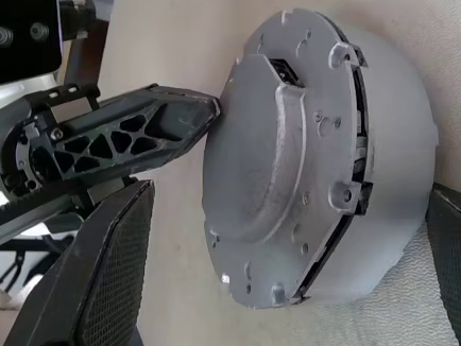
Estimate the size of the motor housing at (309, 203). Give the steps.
Real size ≈ 6.9 cm
Edge pixels: (287, 305), (349, 29)
Size in pixels = √((349 - 287)² + (305 - 29)²) = 283 px
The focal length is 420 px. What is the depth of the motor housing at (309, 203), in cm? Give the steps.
Distance from the camera = focal length × real size / size in pixels = 420 × 6.9 / 283 = 10.2 cm
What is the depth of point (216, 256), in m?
0.137
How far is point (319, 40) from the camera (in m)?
0.106
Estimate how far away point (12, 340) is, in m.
0.060
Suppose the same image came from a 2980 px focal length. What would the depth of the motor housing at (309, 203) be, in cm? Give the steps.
Distance from the camera = focal length × real size / size in pixels = 2980 × 6.9 / 283 = 72.7 cm
